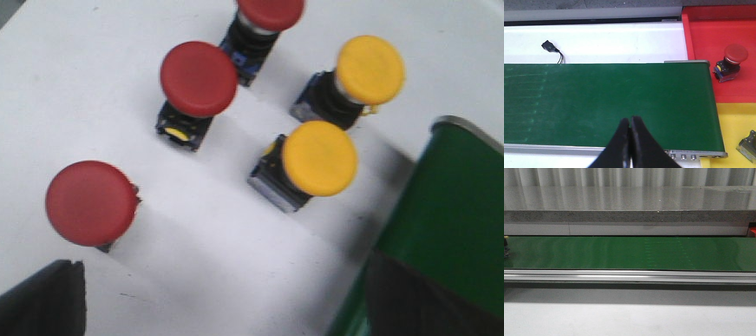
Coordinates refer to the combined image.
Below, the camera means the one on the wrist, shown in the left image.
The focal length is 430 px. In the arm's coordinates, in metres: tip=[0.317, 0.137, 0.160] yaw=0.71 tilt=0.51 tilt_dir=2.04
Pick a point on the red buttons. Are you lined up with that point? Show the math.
Red buttons: pixel (198, 78)
Spot straight below the gripper: (186, 275)
Offset right in the image ≈ -0.003 m
Offset up in the image ≈ 0.098 m
Image right, in the arm's axes = (cos(yaw), sin(yaw)) = (cos(0.71), sin(0.71)) = (0.758, 0.652)
Image up, in the arm's axes = (-sin(yaw), cos(yaw)) = (-0.652, 0.758)
Move = offset right × image right + offset up × image up = -0.003 × (0.758, 0.652) + 0.098 × (-0.652, 0.758) = (-0.066, 0.072) m
New position = tip + move = (0.317, 0.137) + (-0.066, 0.072) = (0.251, 0.209) m
Length of the move = √((-0.066)² + 0.072²) = 0.098 m
Lined up (within 0.02 m)? 0.098 ≥ 0.02, so no
